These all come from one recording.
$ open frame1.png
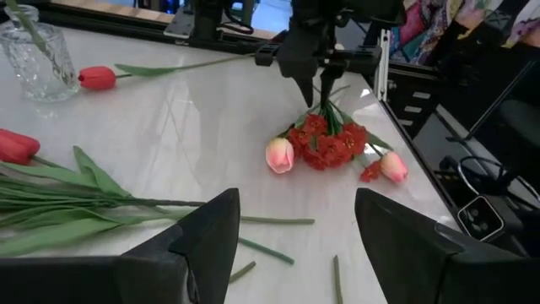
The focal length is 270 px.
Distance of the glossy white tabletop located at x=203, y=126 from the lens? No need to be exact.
39 cm

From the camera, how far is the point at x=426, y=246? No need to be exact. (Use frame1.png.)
6 cm

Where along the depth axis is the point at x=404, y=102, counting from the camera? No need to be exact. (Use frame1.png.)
69 cm

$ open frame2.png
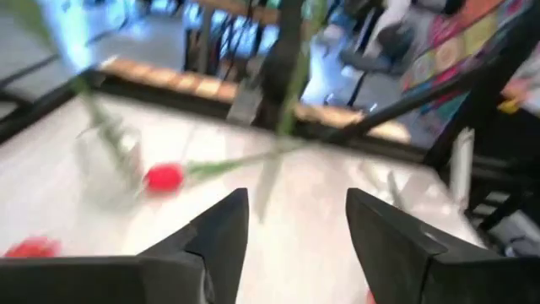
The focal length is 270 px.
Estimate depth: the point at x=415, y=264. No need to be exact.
6 cm

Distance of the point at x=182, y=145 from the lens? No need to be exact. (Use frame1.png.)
36 cm

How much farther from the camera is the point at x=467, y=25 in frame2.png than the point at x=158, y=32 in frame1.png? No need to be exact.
193 cm

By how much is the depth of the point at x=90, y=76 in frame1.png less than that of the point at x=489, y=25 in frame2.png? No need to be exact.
185 cm

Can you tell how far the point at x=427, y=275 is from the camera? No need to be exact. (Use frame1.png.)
6 cm

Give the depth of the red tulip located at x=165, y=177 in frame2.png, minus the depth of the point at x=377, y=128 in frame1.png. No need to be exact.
-12 cm

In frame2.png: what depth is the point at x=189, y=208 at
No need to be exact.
36 cm

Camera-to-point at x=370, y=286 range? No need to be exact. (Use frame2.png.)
9 cm

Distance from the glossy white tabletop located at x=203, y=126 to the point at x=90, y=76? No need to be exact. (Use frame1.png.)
18 cm

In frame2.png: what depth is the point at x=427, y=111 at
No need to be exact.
301 cm

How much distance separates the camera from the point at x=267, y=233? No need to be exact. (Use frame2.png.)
35 cm

